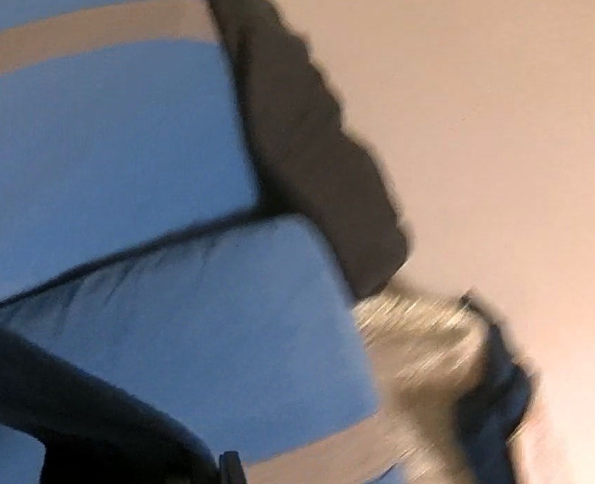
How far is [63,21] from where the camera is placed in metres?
0.321

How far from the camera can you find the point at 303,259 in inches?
13.53

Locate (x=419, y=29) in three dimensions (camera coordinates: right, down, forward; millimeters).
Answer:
(189, -319, 716)

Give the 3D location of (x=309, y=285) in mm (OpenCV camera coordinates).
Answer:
(8, 29, 341)

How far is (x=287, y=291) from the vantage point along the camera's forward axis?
330mm

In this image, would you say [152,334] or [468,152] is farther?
[468,152]

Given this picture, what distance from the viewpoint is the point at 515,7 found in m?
0.710

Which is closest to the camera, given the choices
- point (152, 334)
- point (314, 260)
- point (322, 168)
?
point (152, 334)

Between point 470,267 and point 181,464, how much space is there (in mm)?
602

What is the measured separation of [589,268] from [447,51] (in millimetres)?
356

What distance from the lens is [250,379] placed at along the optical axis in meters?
0.312

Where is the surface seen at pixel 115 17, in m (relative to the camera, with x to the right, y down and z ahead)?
(-0.121, -0.167, 0.335)

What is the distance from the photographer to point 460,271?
65.5cm

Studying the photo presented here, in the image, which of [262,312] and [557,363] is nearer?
[262,312]

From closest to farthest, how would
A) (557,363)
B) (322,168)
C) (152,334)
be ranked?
(152,334)
(322,168)
(557,363)

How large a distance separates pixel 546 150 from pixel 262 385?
1.827 feet

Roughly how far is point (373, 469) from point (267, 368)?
115 mm

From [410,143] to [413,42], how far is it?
0.529 feet

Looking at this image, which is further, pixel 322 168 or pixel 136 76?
pixel 322 168

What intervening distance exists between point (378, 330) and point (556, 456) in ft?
0.728

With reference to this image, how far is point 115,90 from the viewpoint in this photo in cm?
32.0

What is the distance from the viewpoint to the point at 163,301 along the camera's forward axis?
0.985 feet

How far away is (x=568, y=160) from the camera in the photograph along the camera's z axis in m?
0.655
